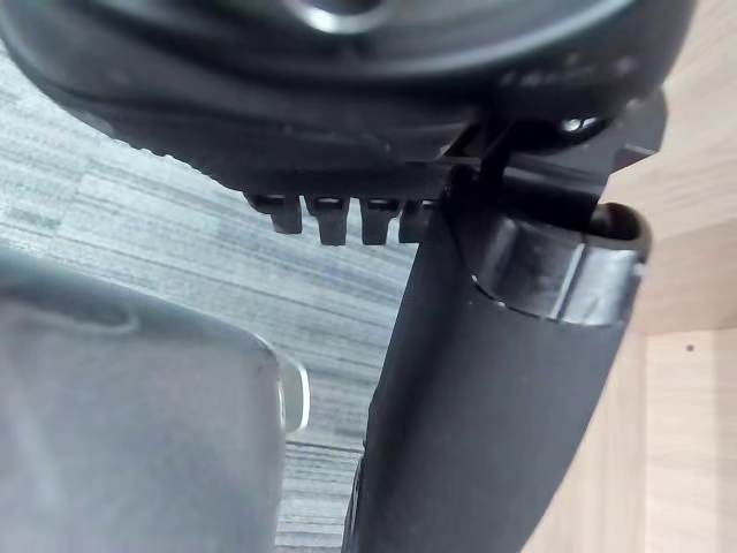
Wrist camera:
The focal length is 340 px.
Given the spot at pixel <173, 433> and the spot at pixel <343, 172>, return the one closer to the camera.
The spot at pixel <343, 172>.
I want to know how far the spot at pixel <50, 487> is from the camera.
Roughly 8.9 centimeters.
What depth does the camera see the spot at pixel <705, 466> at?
Roughly 54.9 centimeters.
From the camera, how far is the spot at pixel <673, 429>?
Roughly 60.5 centimeters.
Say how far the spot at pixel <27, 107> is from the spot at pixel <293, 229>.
Roughly 50.0 centimeters.
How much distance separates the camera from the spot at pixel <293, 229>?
Roughly 16.0 centimeters.
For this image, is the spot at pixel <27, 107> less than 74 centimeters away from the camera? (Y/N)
Y.
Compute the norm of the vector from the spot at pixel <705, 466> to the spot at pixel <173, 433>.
Roughly 77.3 centimeters.
